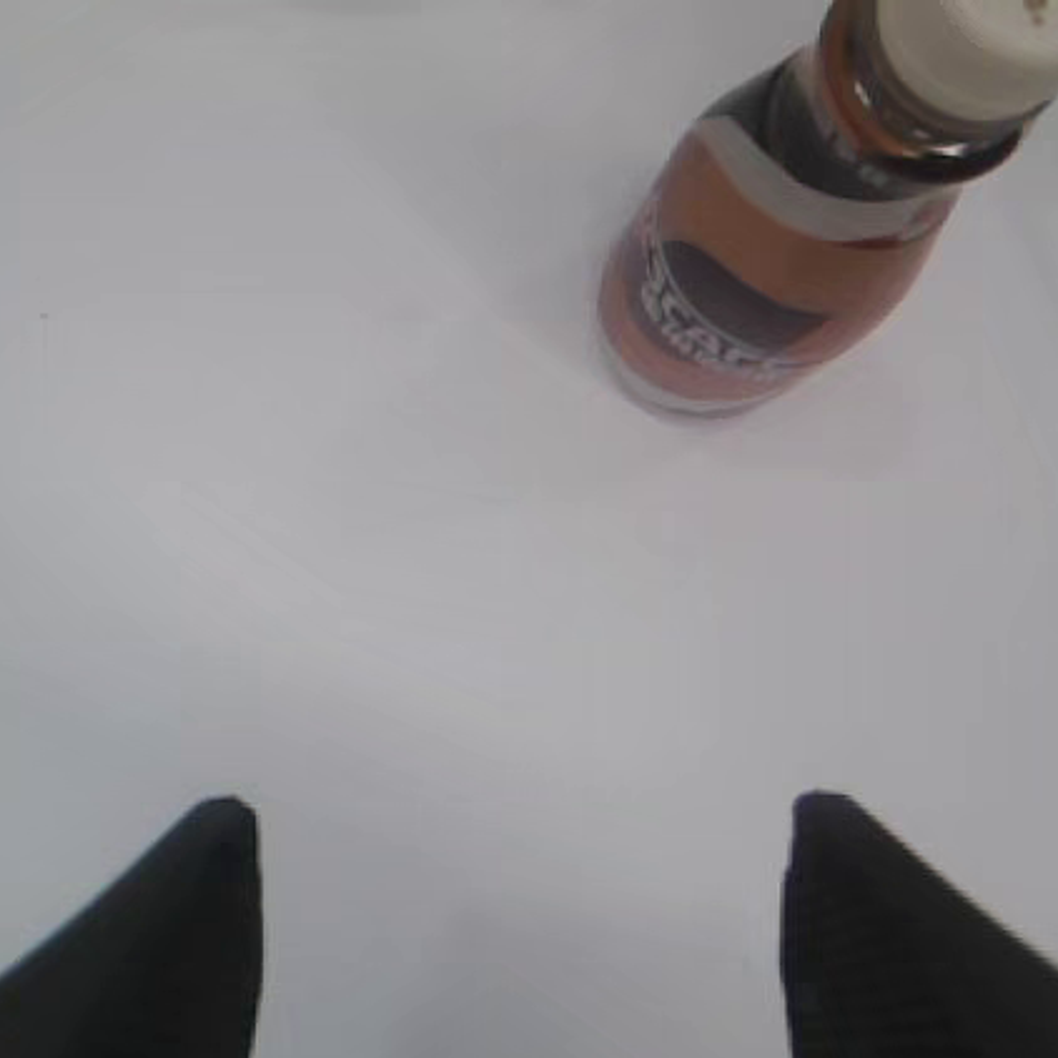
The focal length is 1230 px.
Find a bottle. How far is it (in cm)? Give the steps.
Pixel: (788, 224)
Endpoints: (742, 89), (931, 242)
Span in pixels = √((931 - 742)² + (242 - 89)²) = 243 px
Physical span ≈ 4.4 cm
Distance from the camera = focal length · physical span / span in pixels = 1230 · 4.4 / 243 = 22.3 cm
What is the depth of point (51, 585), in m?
0.29
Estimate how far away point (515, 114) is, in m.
0.32
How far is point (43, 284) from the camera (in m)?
0.30
